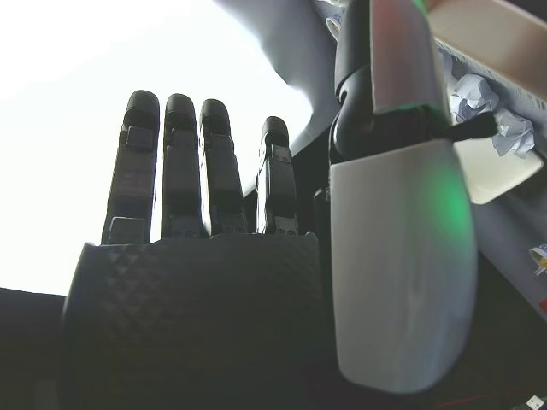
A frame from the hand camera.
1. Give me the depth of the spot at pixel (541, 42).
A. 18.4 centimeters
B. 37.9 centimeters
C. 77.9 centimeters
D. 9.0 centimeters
D
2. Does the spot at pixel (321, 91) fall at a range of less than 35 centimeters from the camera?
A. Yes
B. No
B
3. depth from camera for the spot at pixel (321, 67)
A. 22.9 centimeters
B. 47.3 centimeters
B
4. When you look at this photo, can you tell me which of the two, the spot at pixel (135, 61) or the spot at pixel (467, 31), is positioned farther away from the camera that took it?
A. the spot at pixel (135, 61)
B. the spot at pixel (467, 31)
A
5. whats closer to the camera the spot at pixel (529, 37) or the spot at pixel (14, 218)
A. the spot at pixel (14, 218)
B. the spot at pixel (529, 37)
B
